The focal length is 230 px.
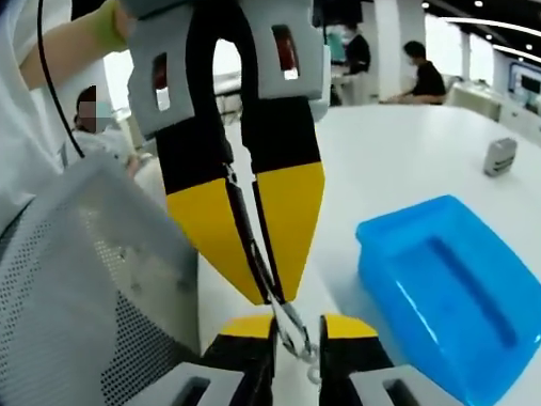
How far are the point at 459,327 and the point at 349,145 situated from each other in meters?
0.375

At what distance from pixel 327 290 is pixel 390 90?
4223 mm

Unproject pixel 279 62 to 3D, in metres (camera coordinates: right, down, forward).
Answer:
(0.002, -0.046, 0.064)

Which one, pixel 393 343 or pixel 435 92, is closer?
pixel 393 343

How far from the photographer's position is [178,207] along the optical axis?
68 millimetres

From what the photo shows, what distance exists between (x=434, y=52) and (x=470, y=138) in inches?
188.42

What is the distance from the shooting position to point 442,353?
7.6 cm

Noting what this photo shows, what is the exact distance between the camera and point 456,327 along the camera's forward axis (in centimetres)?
11.6

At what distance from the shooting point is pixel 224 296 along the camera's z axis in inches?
7.50

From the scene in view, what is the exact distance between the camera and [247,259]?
0.070 meters

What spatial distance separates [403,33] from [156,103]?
13.545 ft

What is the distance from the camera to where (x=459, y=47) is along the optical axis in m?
2.816

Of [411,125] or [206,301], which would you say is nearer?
[206,301]

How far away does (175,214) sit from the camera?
0.068 metres

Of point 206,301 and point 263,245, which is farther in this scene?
point 263,245

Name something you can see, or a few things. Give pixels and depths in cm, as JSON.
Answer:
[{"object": "blue rectangular container", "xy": [454, 305], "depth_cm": 13.2}]

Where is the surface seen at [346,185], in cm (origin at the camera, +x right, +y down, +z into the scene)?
(10.7, -2.5, 30.7)

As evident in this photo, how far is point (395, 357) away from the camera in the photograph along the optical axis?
0.389ft
